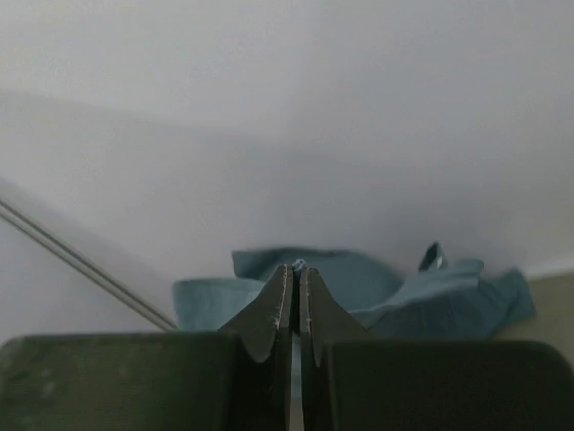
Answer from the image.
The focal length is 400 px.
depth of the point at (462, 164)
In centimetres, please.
Looks like 51.6 cm.
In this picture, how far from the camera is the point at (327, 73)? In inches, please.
Maybe 19.2 in.
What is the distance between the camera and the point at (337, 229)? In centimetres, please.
It's roughly 65.5 cm from the lens.
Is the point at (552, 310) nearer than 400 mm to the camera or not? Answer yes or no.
No.
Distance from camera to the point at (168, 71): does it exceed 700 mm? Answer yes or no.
No.
